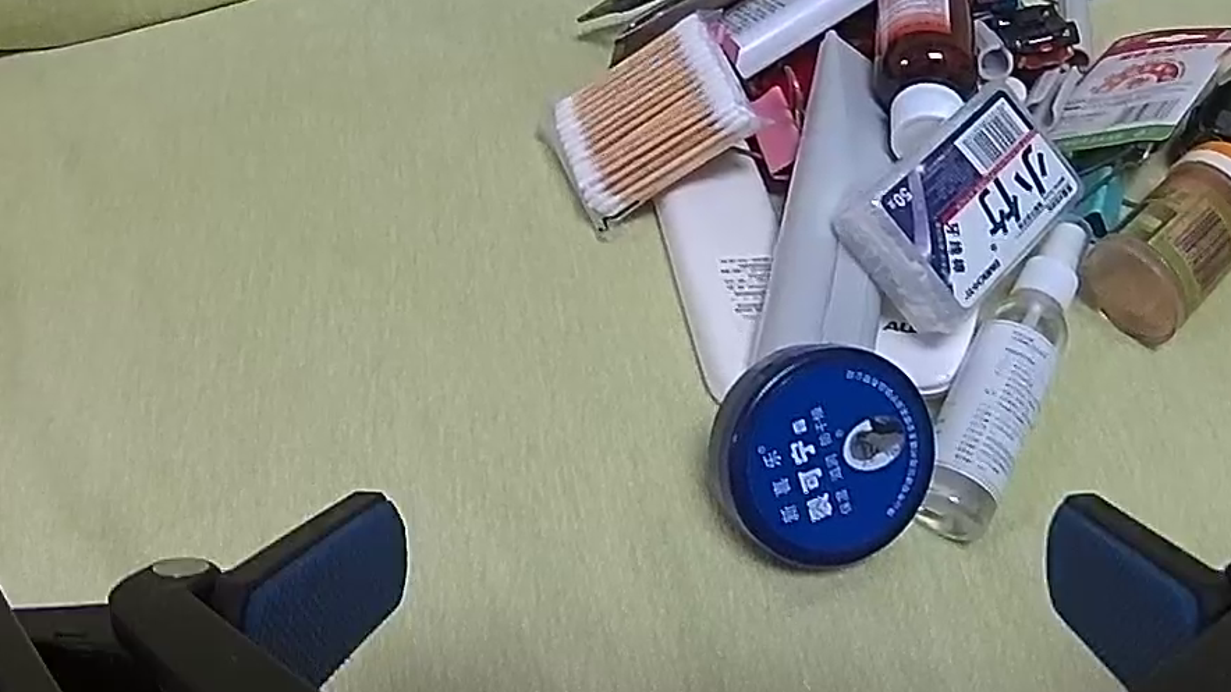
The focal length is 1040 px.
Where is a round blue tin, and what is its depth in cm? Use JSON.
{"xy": [822, 462], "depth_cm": 30.6}
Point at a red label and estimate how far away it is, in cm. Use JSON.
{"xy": [925, 16], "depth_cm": 43.0}
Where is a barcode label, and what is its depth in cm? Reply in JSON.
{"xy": [997, 134], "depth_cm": 36.7}
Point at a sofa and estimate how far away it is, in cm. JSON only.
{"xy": [171, 219], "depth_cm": 42.5}
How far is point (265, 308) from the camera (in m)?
0.386
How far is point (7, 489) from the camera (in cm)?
31.7
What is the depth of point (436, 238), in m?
0.416
